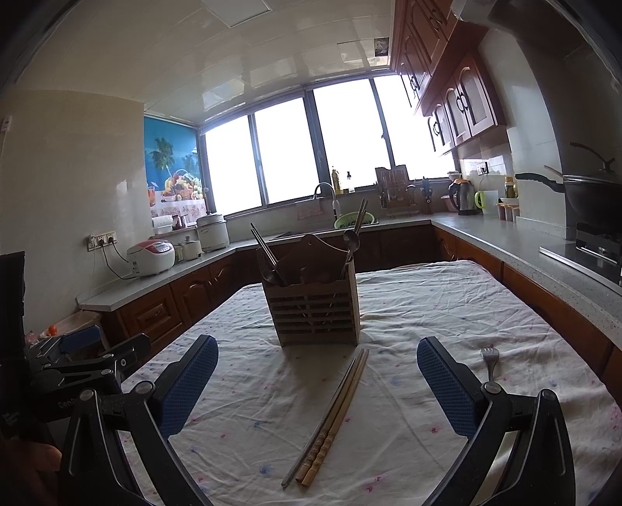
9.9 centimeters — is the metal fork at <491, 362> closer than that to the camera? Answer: Nope
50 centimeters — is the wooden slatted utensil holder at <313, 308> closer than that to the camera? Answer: Yep
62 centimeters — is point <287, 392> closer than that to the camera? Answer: Yep
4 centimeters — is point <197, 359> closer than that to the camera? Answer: Nope
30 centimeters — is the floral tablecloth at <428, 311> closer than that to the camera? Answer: Nope
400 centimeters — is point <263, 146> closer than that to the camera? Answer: Yep
